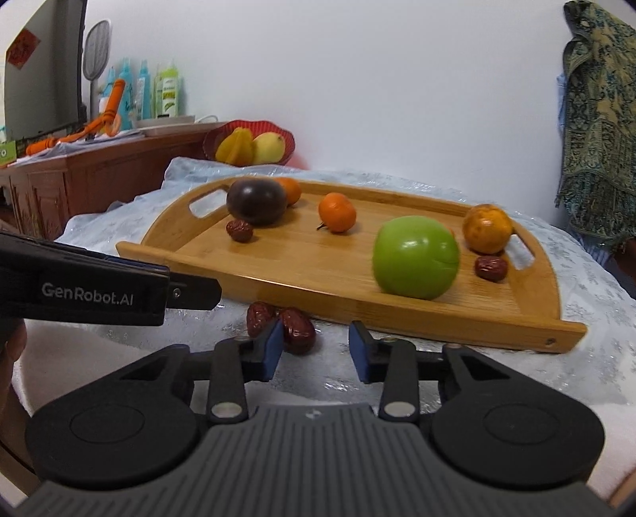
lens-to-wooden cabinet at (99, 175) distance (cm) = 40.0
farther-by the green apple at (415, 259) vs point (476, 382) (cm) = 10.3
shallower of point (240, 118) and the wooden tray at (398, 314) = wooden tray at (398, 314)
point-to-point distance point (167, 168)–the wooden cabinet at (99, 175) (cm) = 14.0
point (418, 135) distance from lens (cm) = 64.9
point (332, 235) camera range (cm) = 28.4
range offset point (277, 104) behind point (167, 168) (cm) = 21.4
